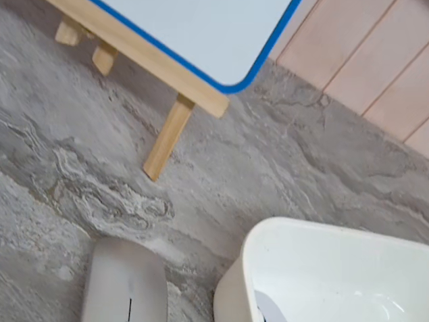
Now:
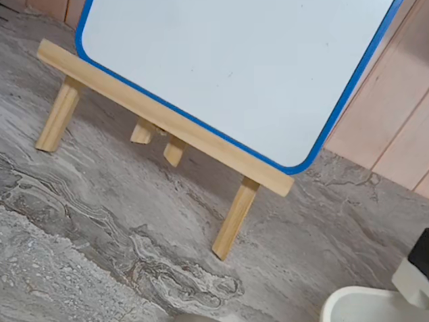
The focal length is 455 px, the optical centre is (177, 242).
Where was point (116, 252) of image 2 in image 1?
[37, 167]
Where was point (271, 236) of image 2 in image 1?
[208, 157]
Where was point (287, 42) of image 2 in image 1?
out of view
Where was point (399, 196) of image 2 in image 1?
[346, 121]
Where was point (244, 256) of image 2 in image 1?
[178, 177]
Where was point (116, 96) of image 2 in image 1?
out of view
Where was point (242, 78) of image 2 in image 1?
out of view
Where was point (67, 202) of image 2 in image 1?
out of view
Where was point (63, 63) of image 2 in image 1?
out of view
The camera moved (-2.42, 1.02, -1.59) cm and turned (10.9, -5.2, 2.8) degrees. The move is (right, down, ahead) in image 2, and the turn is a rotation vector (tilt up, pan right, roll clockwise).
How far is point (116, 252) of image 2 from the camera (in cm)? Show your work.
Match in image 1: (37, 167)
Lens distortion: small, but non-square pixels can throw off triangulation
Depth ≈ 35.8 cm
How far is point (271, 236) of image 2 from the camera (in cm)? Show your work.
Match in image 1: (208, 157)
Lens distortion: small, but non-square pixels can throw off triangulation
Depth ≈ 43.6 cm
